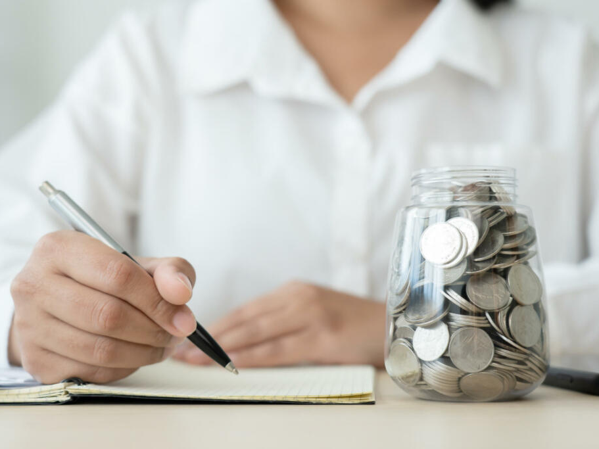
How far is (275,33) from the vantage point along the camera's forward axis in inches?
38.7

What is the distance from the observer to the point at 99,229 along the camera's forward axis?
0.48m

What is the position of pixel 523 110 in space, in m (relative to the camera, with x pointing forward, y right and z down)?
(1.00, 0.35, -0.18)

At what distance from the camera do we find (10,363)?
1.95 feet

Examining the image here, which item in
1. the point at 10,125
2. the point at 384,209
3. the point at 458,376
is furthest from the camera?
the point at 10,125

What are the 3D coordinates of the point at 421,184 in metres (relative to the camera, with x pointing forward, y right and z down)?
(0.44, 0.08, -0.03)

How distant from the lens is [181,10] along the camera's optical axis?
1.09 m

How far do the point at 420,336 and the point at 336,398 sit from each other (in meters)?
0.08

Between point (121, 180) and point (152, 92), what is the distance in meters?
0.15

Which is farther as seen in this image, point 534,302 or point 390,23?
point 390,23

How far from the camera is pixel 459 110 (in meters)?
1.01

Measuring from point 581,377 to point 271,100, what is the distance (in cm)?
65

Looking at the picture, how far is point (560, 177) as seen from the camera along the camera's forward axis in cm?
101

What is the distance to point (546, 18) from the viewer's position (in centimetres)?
108

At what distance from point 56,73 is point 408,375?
49.9 inches

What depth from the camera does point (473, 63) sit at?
97 centimetres

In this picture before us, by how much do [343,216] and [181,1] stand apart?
50 cm

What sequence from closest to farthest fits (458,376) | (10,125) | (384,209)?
(458,376), (384,209), (10,125)

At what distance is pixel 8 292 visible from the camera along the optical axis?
0.61 m

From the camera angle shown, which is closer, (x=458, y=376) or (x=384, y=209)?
(x=458, y=376)

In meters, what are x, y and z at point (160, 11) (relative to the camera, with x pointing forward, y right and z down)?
(1.08, -0.24, -0.36)

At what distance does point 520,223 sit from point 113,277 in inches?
10.7

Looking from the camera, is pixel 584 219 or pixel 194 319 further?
pixel 584 219
